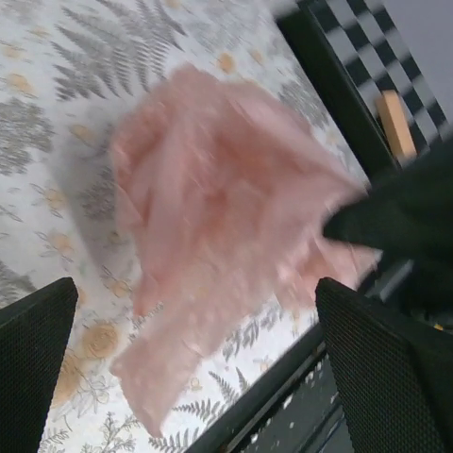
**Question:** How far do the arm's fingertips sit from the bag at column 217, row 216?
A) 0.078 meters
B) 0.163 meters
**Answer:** A) 0.078 meters

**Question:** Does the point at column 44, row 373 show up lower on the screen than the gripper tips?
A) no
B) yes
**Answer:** B) yes

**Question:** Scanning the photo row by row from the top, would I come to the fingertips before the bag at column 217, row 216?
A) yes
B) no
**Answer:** B) no

